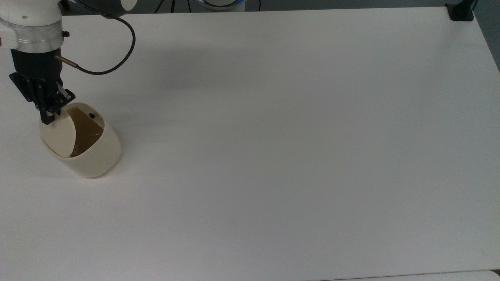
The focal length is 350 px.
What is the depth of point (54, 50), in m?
0.59
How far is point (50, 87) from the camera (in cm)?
62.4
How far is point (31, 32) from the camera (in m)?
0.54
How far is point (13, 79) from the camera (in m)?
0.65
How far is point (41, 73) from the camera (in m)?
0.59
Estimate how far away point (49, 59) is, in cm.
58.6
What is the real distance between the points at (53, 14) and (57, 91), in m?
0.15
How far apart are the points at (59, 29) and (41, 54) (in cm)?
5.4
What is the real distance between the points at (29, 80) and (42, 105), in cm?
5.3
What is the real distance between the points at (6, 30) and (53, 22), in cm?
6.6
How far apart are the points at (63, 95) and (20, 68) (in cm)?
7.7
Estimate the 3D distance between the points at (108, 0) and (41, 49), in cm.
13.4
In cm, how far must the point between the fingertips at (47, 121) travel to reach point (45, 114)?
2.8
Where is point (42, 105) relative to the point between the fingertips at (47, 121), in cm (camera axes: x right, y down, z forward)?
1.6, -2.8, -4.5
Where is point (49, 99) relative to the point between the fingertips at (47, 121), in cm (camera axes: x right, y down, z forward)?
3.0, -3.8, -4.8
